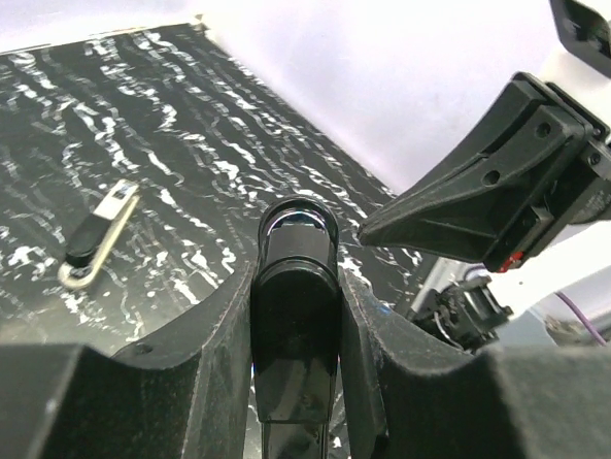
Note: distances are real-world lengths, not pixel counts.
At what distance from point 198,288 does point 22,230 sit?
214 mm

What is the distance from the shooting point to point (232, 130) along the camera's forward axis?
2.387 ft

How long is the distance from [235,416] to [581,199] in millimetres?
205

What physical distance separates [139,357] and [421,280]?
68.5 centimetres

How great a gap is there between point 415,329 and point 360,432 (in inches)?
1.15

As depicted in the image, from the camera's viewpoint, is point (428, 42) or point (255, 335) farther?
point (428, 42)

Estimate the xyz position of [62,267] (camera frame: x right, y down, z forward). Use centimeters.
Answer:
(-27.9, 4.4, 45.7)

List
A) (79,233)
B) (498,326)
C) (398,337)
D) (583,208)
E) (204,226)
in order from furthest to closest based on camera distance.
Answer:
(204,226), (498,326), (79,233), (583,208), (398,337)

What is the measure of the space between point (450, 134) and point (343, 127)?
22.2 centimetres

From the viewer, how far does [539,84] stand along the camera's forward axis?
0.706 ft

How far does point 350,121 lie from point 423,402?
0.824m

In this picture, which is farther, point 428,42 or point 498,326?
point 428,42

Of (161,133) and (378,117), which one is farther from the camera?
(378,117)

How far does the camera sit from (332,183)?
2.498 ft

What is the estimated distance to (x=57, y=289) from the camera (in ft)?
1.448

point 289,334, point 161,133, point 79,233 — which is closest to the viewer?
point 289,334

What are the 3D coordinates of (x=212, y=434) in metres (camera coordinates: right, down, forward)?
(-0.018, 0.039, 0.077)

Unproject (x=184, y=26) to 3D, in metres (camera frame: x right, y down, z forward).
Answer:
(-0.261, -0.440, 0.863)

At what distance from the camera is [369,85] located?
77.7 centimetres

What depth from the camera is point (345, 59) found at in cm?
77.9

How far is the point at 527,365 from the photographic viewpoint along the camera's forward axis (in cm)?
3.4

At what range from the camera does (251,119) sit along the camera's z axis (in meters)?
0.771

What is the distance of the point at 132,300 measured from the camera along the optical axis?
0.470 m
